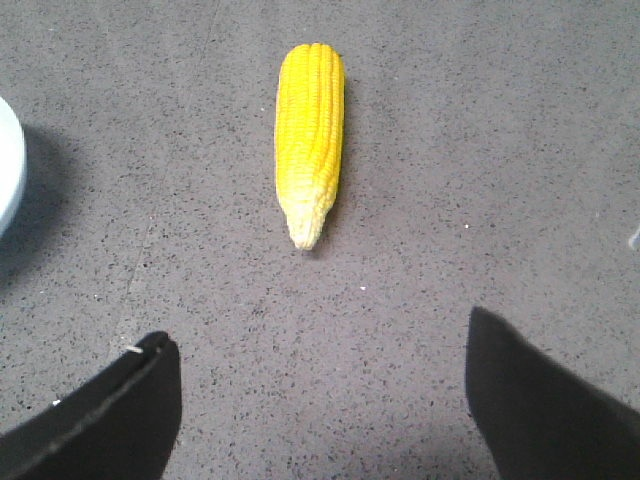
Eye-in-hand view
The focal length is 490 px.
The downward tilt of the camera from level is 56 degrees.
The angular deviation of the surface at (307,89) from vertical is 87 degrees.
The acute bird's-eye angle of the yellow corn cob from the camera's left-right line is 87 degrees.
